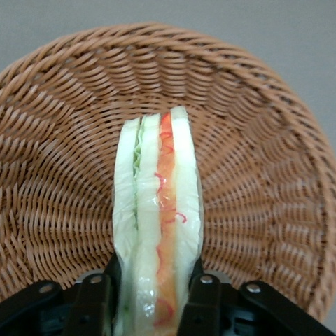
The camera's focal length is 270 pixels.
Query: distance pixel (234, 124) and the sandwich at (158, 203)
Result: 11.4 cm
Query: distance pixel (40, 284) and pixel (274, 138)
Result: 17.5 cm
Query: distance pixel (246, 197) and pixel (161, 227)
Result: 11.3 cm
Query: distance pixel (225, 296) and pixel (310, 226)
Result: 12.2 cm
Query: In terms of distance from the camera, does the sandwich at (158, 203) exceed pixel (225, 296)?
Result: Yep
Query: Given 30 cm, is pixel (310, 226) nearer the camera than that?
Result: Yep
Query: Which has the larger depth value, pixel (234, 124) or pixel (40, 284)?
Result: Pixel (234, 124)
